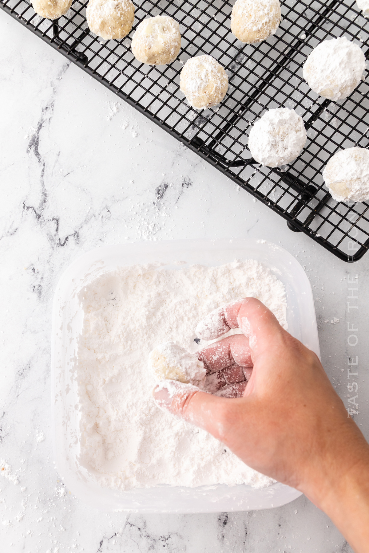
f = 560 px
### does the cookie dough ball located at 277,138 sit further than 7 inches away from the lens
Yes.

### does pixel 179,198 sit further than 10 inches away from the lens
Yes.

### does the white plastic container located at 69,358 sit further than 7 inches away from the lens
Yes.

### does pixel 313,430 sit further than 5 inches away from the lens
Yes.

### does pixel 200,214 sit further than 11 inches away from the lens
Yes.

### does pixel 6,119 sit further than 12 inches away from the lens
Yes.

